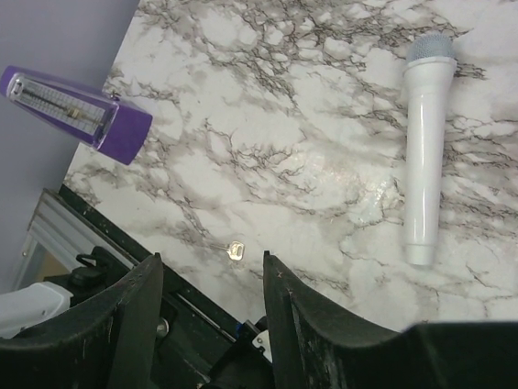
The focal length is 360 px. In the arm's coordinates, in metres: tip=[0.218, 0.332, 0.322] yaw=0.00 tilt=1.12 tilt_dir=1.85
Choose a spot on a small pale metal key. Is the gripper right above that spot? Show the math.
Small pale metal key: pixel (236, 249)
Where the gripper would land: (352, 272)
Gap right in the image: about -0.149 m
Gap up in the image: about 0.034 m
Image right, in the arm's axes = (cos(yaw), sin(yaw)) = (cos(0.00), sin(0.00)) = (1.000, 0.000)
Image up, in the arm's axes = (-sin(yaw), cos(yaw)) = (0.000, 1.000)
Move = gap right * image right + gap up * image up = -0.149 * (1.000, 0.000) + 0.034 * (0.000, 1.000) = (-0.149, 0.034) m
Goal = tip + move = (0.218, 0.332) + (-0.149, 0.034) = (0.069, 0.366) m
Length of the move = sqrt((-0.149)^2 + 0.034^2) = 0.153 m
Lined up (within 0.02 m)? 0.153 >= 0.02, so no
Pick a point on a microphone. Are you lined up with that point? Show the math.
Microphone: pixel (431, 61)
Where the gripper would land: (352, 272)
Gap right in the image: about 0.100 m
Gap up in the image: about 0.201 m
Image right, in the arm's axes = (cos(yaw), sin(yaw)) = (cos(0.00), sin(0.00)) = (1.000, 0.000)
Image up, in the arm's axes = (-sin(yaw), cos(yaw)) = (0.000, 1.000)
Move = gap right * image right + gap up * image up = 0.100 * (1.000, 0.000) + 0.201 * (0.000, 1.000) = (0.100, 0.201) m
Goal = tip + move = (0.218, 0.332) + (0.100, 0.201) = (0.318, 0.533) m
Length of the move = sqrt(0.100^2 + 0.201^2) = 0.225 m
Lined up (within 0.02 m)? 0.225 >= 0.02, so no
